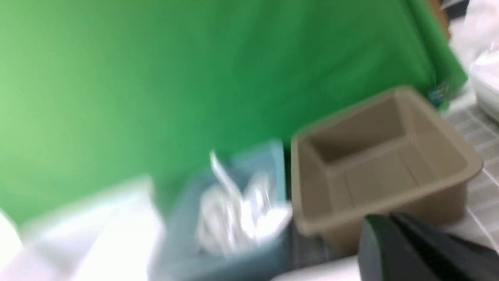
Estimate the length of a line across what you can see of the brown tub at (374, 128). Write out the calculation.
True span ≈ 22.5 cm
Edge pixels: (292, 195), (468, 142)
Span in pixels = √((468 - 292)² + (195 - 142)²) = 184 px
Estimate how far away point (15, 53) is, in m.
0.648
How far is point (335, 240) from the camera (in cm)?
46.1
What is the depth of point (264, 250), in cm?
47.2
